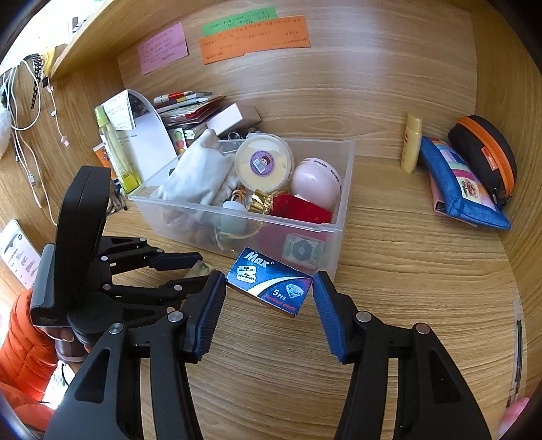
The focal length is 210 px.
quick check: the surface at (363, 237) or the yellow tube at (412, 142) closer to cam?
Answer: The surface at (363, 237)
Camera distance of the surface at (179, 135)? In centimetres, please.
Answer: About 31.3 cm
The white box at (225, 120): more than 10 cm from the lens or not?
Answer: Yes
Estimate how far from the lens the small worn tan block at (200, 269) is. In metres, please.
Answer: About 0.210 m
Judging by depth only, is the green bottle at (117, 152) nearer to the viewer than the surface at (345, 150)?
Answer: No
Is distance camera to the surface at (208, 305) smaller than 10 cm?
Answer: Yes
